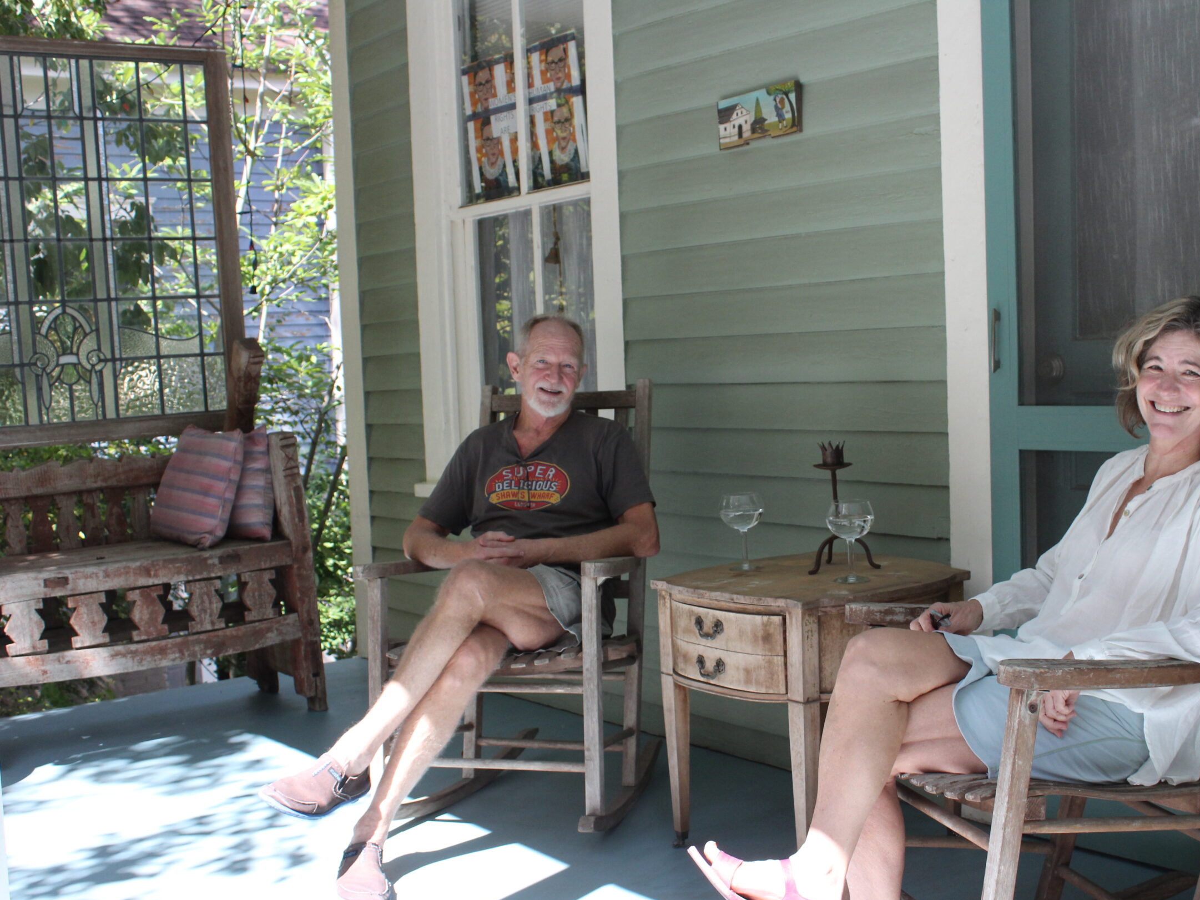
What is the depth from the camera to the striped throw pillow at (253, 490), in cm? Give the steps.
Edge pixels: (260, 427), (249, 539)
True size parallel to the image plane ≈ 39.2 cm
Apparent size = √((260 − 249)² + (539 − 427)²) = 113 px
Focal length ≈ 1190 px
Depth = focal length × true size ÷ apparent size = 1190 × 39.2 ÷ 113 = 412.8 cm
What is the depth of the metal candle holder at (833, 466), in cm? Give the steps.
Edge pixels: (820, 443), (831, 562)
True size parallel to the image plane ≈ 27.6 cm
Apparent size = √((831 − 820)² + (562 − 443)²) = 120 px
Depth = focal length × true size ÷ apparent size = 1190 × 27.6 ÷ 120 = 273.7 cm
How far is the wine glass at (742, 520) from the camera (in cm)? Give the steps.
Edge pixels: (743, 493), (743, 571)
True size parallel to the image plane ≈ 18.4 cm
Apparent size = 571 − 493 = 78 px
Depth = focal length × true size ÷ apparent size = 1190 × 18.4 ÷ 78 = 280.7 cm
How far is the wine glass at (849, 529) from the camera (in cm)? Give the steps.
Edge pixels: (851, 500), (850, 583)
True size parallel to the image plane ≈ 18.0 cm
Apparent size = √((851 − 850)² + (583 − 500)²) = 83 px
Depth = focal length × true size ÷ apparent size = 1190 × 18.0 ÷ 83 = 258.1 cm
